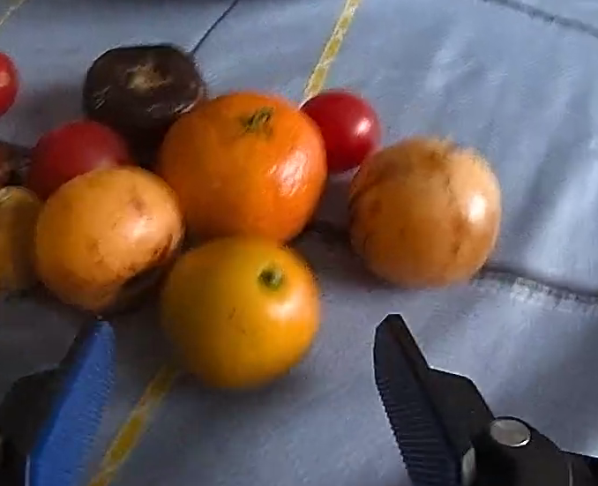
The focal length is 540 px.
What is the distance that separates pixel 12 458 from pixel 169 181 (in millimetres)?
86

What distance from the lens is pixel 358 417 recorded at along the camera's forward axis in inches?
5.18

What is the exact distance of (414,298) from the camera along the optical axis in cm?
15.4

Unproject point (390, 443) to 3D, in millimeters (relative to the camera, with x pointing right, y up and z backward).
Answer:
(23, -50, -128)

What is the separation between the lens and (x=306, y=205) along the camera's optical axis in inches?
5.65

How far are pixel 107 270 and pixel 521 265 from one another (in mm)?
122

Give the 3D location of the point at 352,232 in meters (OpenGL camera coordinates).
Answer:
(0.015, 0.003, -0.148)

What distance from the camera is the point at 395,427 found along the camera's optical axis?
10.4cm

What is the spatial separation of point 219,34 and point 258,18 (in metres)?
0.021

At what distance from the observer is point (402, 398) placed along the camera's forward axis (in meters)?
0.099

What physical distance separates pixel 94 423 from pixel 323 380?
60 mm

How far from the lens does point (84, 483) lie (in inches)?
4.48

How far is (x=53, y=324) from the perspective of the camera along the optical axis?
13.7 centimetres

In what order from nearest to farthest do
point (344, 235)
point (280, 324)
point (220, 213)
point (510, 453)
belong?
point (510, 453)
point (280, 324)
point (220, 213)
point (344, 235)

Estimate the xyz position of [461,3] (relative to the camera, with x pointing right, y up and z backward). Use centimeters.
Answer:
(8.3, 11.6, -24.3)

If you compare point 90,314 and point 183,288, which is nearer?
point 183,288

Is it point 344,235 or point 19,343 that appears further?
point 344,235

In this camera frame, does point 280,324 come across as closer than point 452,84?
Yes

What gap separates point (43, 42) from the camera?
20.9 centimetres

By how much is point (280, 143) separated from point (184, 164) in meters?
0.025

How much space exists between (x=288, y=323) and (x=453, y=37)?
0.170 m

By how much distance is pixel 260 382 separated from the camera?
0.399 ft

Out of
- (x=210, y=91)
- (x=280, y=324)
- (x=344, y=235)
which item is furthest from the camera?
(x=210, y=91)
